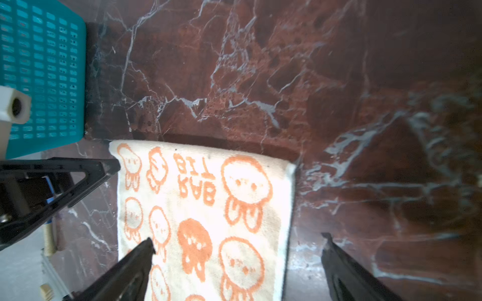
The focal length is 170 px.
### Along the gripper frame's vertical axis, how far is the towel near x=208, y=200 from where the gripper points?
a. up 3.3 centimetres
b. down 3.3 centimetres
b

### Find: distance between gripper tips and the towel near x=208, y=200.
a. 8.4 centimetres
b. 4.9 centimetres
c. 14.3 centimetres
a

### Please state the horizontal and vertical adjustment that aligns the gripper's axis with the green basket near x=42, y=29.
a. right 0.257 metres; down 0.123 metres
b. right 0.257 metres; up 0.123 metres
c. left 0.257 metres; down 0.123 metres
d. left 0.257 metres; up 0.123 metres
d

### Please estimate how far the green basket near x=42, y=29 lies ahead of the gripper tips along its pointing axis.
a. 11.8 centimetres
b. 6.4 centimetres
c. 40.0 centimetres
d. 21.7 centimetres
d

